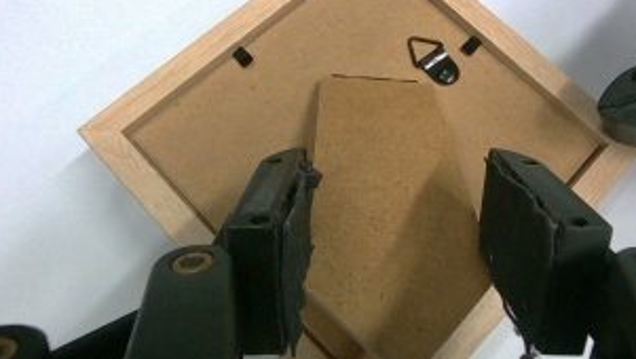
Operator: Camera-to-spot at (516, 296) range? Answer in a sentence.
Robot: The image puts the spot at (516, 296) at a depth of 80 millimeters.
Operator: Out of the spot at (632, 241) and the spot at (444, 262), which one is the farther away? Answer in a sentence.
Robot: Ranking the spot at (632, 241) and the spot at (444, 262) by depth, the farther comes out as the spot at (632, 241).
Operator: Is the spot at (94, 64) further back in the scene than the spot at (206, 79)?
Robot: yes
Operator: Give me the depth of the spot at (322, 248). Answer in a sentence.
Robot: By my estimate, the spot at (322, 248) is 93 millimeters from the camera.
